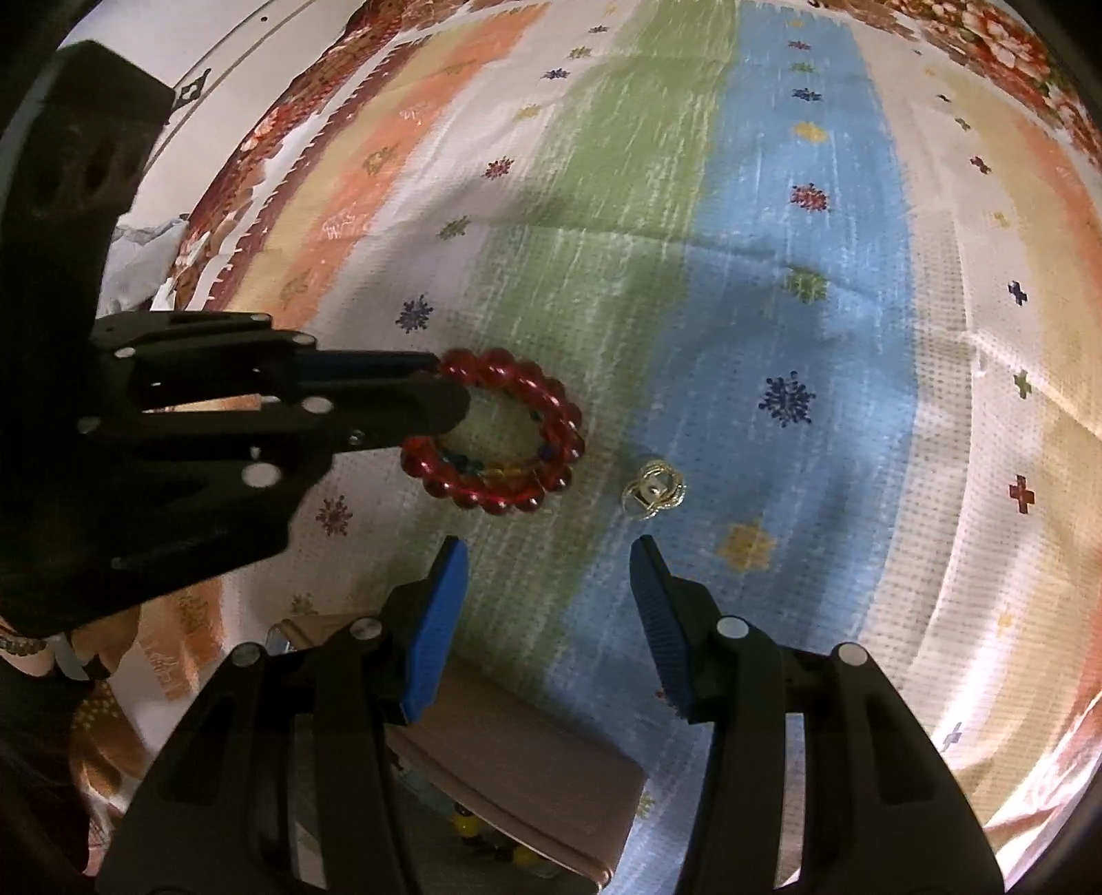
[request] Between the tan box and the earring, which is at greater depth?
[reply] The earring.
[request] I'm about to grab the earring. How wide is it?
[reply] 2 cm.
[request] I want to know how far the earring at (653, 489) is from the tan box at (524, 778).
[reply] 12 cm.
